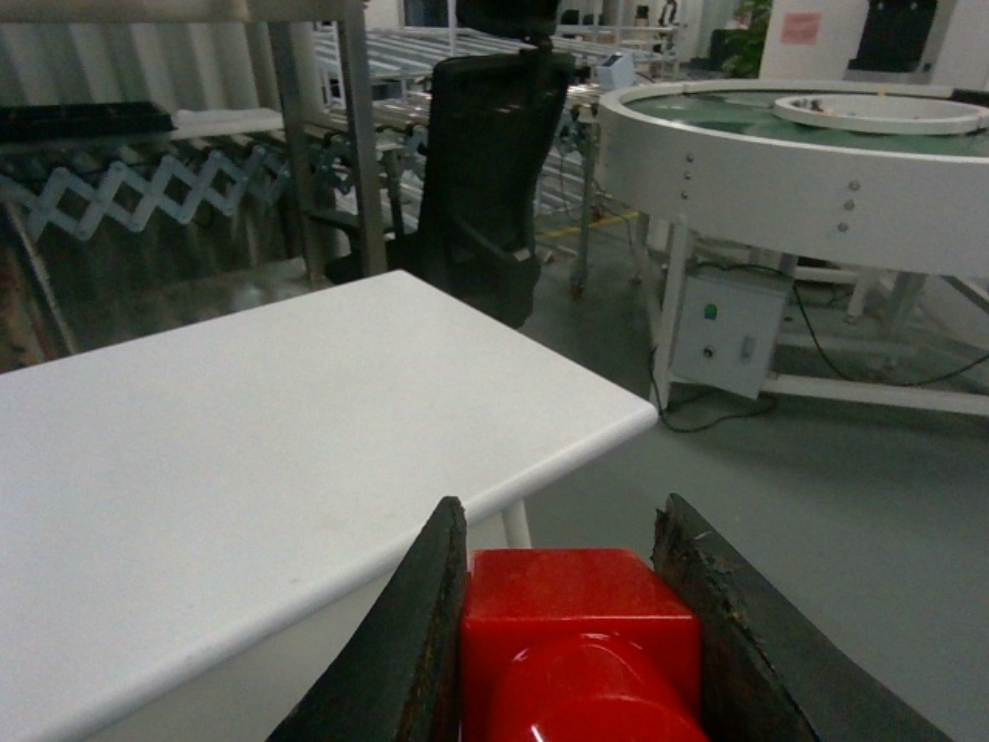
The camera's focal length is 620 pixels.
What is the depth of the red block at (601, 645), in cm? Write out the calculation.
Actual size ≈ 3.1 cm
Opposite edges: (461, 645), (700, 645)
Apparent size = 700 - 461 = 239 px
Depth = focal length * actual size / apparent size = 620 * 3.1 / 239 = 8.0 cm
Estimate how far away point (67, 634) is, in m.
0.394
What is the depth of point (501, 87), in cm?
130.4
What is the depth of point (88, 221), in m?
1.483
